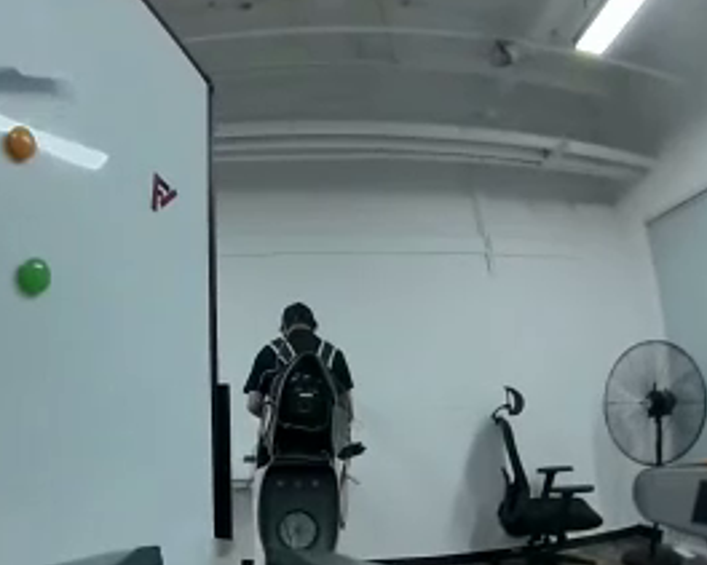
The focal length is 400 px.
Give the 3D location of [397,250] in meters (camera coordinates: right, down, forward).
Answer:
(0.326, -0.237, 3.106)

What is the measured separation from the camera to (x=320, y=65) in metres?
2.991

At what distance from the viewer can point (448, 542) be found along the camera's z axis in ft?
8.348

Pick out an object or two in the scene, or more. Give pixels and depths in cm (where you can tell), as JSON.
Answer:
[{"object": "office chair", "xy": [539, 502], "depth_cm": 229.9}, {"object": "backpack", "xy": [298, 394], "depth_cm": 161.7}, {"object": "standing fan", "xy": [654, 405]}]

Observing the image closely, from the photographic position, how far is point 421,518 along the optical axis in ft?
8.380

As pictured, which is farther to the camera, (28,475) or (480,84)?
(480,84)

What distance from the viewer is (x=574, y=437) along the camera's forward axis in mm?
2934

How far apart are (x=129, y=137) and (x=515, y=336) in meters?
3.065

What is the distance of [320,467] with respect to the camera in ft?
4.994

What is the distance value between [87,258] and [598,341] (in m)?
3.665

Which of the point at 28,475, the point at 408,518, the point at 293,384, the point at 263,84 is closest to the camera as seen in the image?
the point at 28,475

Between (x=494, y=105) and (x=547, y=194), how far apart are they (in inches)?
33.91

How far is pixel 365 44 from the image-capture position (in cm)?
288.0

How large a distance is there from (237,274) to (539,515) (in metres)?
2.519

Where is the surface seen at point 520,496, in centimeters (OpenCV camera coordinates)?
(108.3, 124.3, 230.7)

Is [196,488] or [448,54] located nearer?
[196,488]

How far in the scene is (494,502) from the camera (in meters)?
2.684

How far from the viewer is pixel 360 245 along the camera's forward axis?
3.064 metres
